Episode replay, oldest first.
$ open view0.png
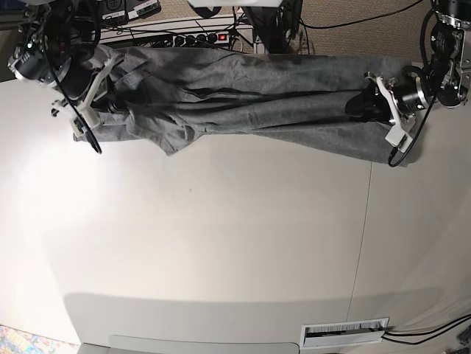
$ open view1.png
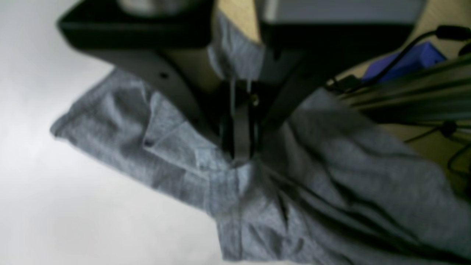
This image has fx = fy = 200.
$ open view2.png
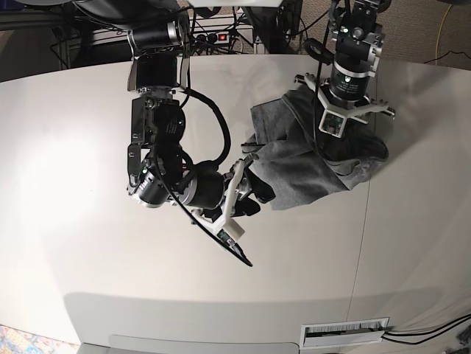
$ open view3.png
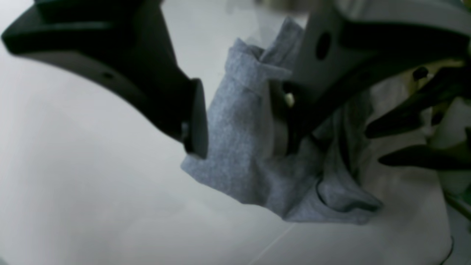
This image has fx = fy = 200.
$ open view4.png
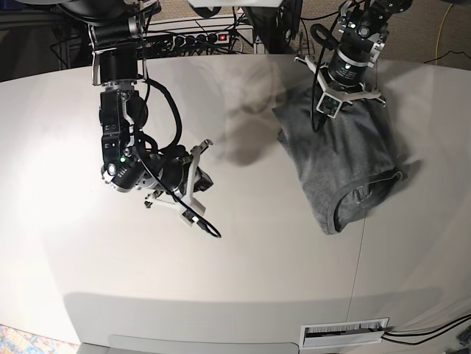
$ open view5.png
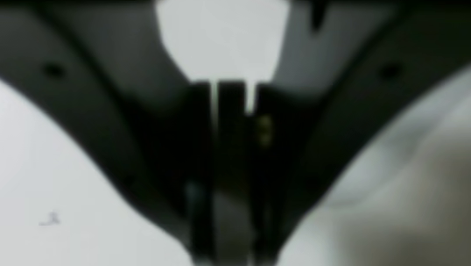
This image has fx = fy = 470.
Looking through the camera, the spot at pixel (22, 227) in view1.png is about 20.8 centimeters away.
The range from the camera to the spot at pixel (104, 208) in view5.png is 16.6 centimeters.
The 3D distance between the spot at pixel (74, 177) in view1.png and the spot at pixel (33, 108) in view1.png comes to 8.3 centimeters.
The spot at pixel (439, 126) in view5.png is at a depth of 17.8 centimeters.
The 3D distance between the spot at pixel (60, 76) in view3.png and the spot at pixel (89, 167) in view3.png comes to 9.6 centimeters.
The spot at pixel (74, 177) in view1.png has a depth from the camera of 20.9 centimeters.
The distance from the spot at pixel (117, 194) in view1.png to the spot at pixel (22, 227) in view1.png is 11.4 centimeters.
